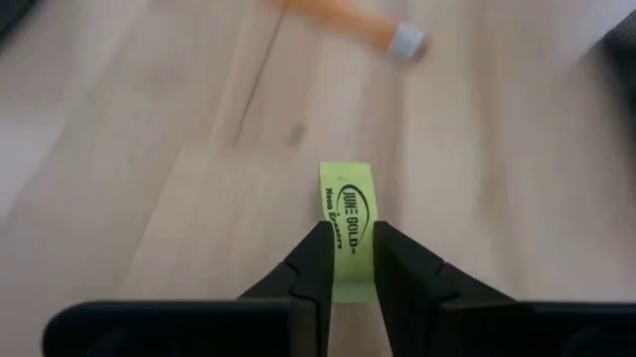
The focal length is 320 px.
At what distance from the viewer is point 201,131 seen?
0.138 meters

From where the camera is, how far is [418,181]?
0.467 feet

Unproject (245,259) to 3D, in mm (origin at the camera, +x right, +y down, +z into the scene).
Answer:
(-27, 29, 118)

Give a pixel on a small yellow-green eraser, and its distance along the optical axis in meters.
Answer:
(347, 214), 0.105 meters

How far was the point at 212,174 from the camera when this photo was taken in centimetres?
13.0

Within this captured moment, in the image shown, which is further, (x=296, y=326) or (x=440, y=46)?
(x=440, y=46)

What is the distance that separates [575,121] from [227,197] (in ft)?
0.611

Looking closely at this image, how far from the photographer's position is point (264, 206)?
127mm

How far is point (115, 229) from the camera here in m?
0.116

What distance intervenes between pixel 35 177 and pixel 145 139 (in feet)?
0.132

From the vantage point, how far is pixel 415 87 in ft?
0.549

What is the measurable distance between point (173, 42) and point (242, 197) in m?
0.091

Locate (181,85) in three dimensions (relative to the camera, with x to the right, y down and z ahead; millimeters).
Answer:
(-63, -43, 147)

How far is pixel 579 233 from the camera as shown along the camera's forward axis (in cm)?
14.2

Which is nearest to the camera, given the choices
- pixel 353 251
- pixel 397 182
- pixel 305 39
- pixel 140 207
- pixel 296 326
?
pixel 296 326

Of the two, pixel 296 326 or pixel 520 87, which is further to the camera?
pixel 520 87

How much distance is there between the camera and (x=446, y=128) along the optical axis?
6.24 inches

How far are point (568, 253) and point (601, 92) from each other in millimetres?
113
